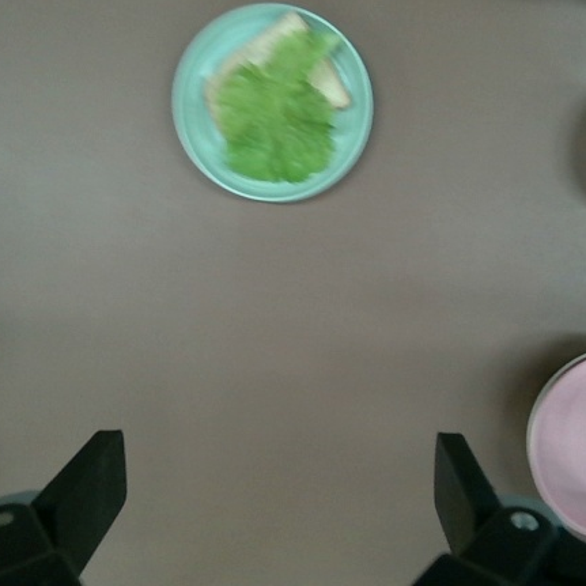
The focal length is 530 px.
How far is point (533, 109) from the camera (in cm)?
56.1
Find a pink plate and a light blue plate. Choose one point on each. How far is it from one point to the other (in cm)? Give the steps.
Pink plate: pixel (582, 412), depth ≈ 55.8 cm
Light blue plate: pixel (201, 138), depth ≈ 54.1 cm
Difference in the image plane ≈ 49.4 cm
Depth difference = 55.8 - 54.1 = 1.7 cm
Total distance = sqrt(difference in the image plane^2 + depth difference^2) = sqrt(49.4^2 + 1.7^2) = 49.4 cm
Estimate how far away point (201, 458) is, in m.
0.573
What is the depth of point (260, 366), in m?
0.569
